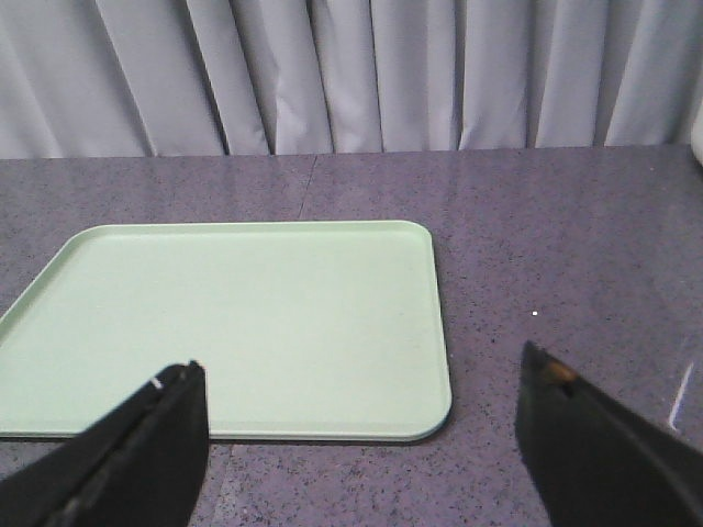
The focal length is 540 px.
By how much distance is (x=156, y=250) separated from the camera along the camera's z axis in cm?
55.1

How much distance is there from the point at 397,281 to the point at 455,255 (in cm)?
7.4

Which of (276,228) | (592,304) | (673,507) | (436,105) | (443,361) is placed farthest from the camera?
(436,105)

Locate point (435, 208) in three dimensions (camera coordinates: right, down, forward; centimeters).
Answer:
(9.8, -4.8, 60.6)

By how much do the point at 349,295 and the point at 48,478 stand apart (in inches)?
16.04

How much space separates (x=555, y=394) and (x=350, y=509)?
0.262m

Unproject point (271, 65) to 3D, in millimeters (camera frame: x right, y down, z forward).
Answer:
(-97, -236, 691)

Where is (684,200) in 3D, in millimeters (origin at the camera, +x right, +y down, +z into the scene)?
(364, -55, 590)

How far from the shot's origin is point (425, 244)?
0.532 meters

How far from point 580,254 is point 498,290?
0.102 metres

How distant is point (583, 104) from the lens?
681mm

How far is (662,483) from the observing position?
2.66 inches

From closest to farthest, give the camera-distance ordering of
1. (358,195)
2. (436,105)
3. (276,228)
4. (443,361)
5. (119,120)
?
(443,361) → (276,228) → (358,195) → (436,105) → (119,120)

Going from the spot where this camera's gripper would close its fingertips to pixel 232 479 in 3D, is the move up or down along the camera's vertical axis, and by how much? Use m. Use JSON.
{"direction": "down", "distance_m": 0.112}

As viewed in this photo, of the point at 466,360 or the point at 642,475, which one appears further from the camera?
the point at 466,360

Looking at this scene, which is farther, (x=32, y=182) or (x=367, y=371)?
(x=32, y=182)

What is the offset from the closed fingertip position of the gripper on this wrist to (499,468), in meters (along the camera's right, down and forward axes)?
(0.091, 0.103, 0.222)

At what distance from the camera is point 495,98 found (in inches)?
26.75

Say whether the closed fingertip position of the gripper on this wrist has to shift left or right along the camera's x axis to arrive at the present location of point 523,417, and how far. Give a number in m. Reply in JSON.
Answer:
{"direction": "right", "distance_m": 0.033}

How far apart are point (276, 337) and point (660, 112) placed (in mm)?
565

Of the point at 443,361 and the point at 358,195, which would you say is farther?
the point at 358,195

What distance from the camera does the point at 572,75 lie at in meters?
0.660

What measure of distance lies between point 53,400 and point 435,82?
0.533 meters

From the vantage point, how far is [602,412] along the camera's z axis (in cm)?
8.6

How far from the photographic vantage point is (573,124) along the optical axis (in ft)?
2.290

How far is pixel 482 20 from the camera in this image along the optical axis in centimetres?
62.2

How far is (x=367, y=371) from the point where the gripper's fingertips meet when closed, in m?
0.295
